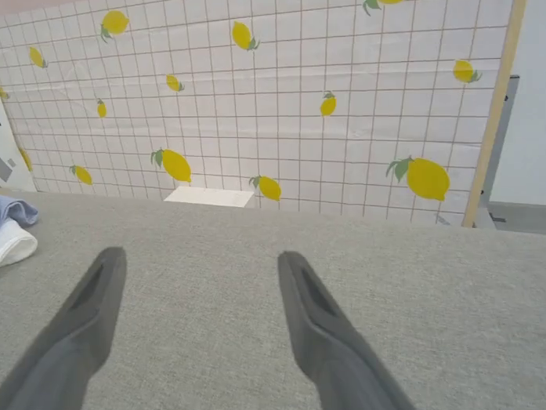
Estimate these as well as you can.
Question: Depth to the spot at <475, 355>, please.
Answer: 23.9 centimeters, roughly.

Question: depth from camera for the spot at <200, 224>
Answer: Around 38.2 centimeters.

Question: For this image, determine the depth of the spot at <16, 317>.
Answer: It's roughly 25.5 centimeters from the lens.

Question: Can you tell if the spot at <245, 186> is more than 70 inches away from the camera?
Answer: nope

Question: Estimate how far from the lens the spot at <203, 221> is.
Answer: I'd estimate 38.9 centimeters.

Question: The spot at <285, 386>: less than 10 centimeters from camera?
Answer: nope

